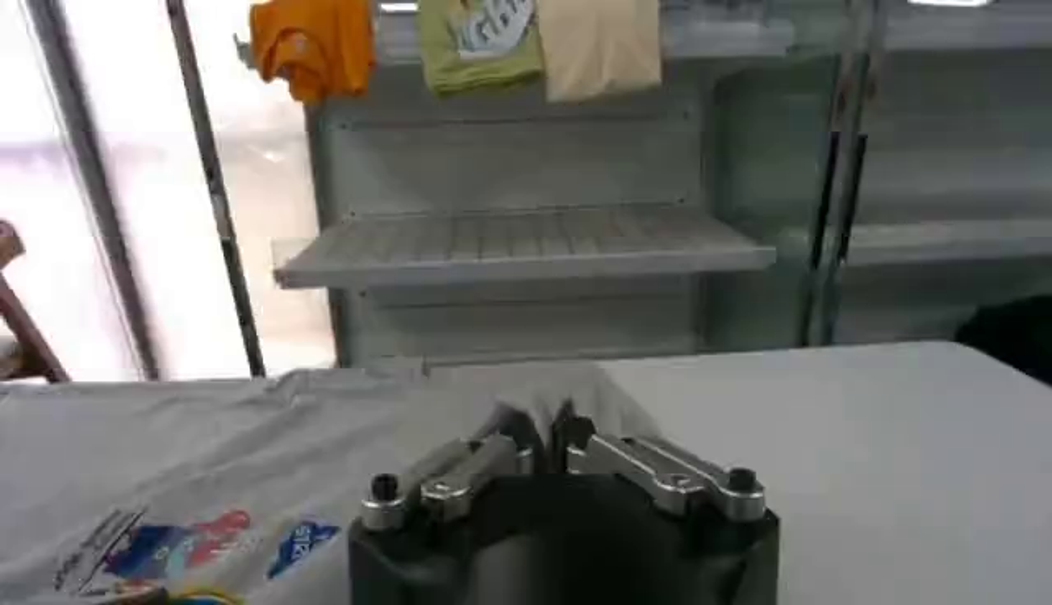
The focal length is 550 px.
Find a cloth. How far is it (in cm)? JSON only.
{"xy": [313, 35], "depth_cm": 81.8}
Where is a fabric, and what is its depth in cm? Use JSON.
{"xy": [600, 35], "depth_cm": 85.5}
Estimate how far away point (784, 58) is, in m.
0.92
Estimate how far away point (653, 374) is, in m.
0.44
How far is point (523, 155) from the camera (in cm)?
128.0
